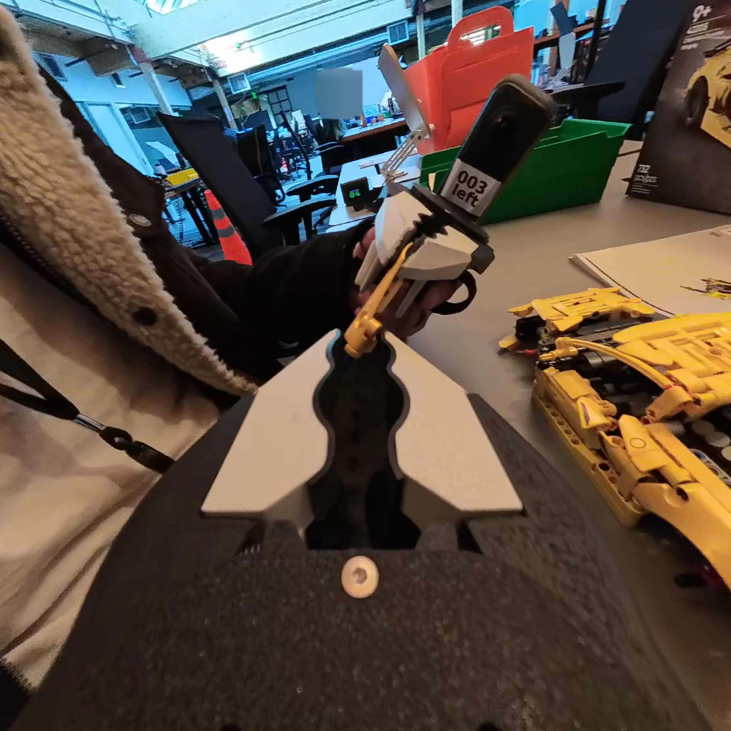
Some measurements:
Input: Could you check which is nearer to the camera, the spot at x=452, y=320 or the spot at x=77, y=22?
(a) the spot at x=452, y=320 (b) the spot at x=77, y=22
Output: (a)
Input: As seen in the photo, which lies farther from the camera: the spot at x=300, y=192 or the spot at x=337, y=358?
(a) the spot at x=300, y=192 (b) the spot at x=337, y=358
Output: (a)
Input: Check if the spot at x=179, y=236 is closer to camera than the spot at x=543, y=41.
(a) No (b) Yes
Output: (a)
Input: Please report the distance between the lens and the spot at x=85, y=83.
(a) 3.11 metres (b) 4.75 metres
Output: (b)
Input: how far away is the spot at x=300, y=192 from the spot at x=85, y=83
(a) 3.16 metres (b) 1.56 metres (c) 6.39 metres
Output: (c)
Input: Distance, the spot at x=179, y=236 to the spot at x=543, y=41?
(a) 1.93 metres (b) 4.65 metres (c) 3.00 metres (d) 7.22 metres
Output: (b)
